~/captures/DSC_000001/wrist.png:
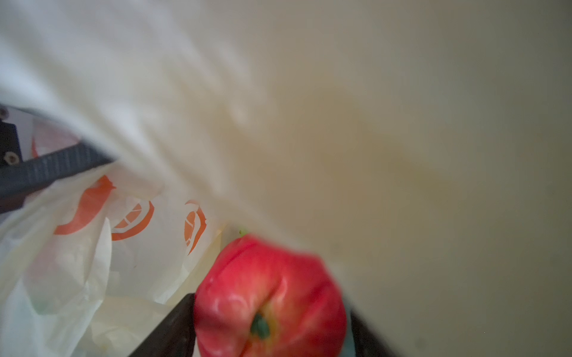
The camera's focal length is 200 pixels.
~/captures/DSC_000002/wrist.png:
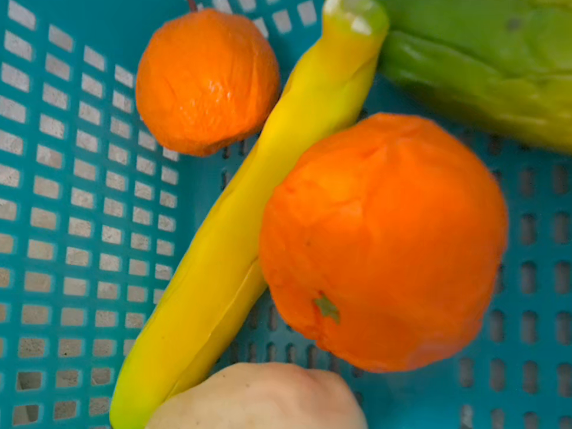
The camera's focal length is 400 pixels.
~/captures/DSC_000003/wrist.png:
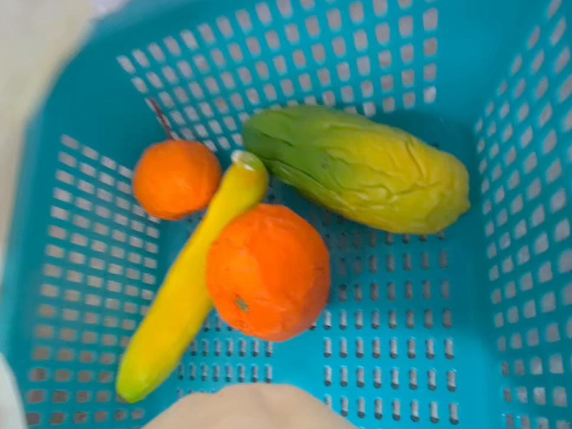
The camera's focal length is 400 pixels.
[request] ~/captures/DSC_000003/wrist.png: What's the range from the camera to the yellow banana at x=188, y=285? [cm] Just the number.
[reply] 24.0
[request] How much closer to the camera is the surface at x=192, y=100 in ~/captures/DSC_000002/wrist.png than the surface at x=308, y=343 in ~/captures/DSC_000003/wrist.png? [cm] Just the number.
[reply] 8.8
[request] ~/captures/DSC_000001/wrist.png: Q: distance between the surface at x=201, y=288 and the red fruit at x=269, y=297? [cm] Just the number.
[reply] 2.9
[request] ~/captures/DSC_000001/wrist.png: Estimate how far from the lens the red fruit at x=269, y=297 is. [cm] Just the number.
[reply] 7.9
